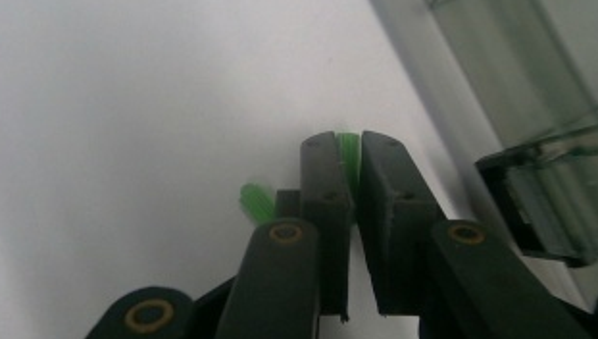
which one is more distant the surface at (147, 62) or the surface at (216, 305)
The surface at (147, 62)
How far off is the surface at (208, 232) from the surface at (502, 85)?
Around 3.6in
From the camera, how far is the surface at (168, 97)?
Around 4.7in
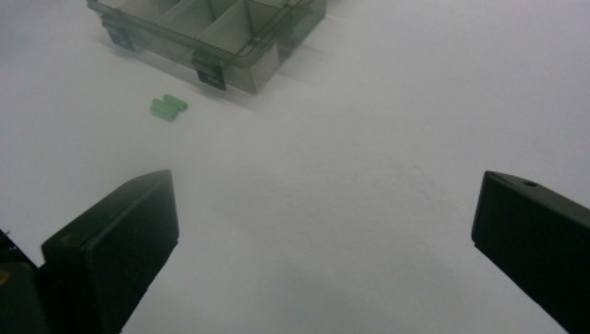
which one is more distant the surface at (539, 73) or the surface at (429, 228)
The surface at (539, 73)
How far off is the surface at (539, 73) from the surface at (448, 130)?
Around 4.0in
From the camera, how far is the surface at (203, 141)?
Around 9.4in
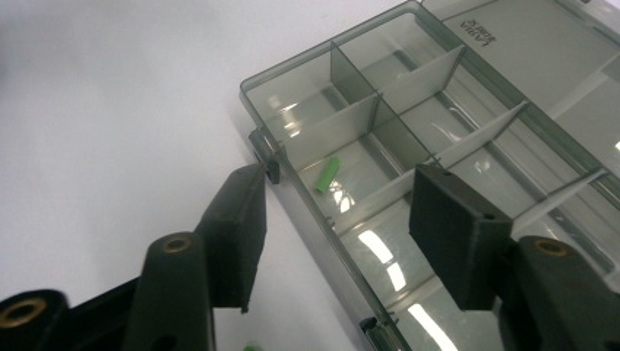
which one is more distant the surface at (376, 321) or the surface at (389, 171)
The surface at (389, 171)
How far off is the surface at (584, 34) from the surface at (389, 171)?
Around 7.4in
From the camera, how far is the surface at (559, 79)?
Around 8.7in
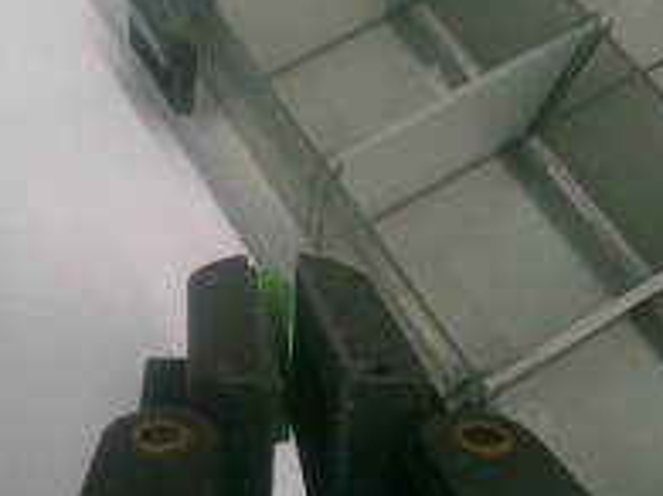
How far off is the surface at (508, 83) from the surface at (477, 164)?
Around 1.4in
From the camera, how far is the surface at (45, 273)?
Around 6.7in
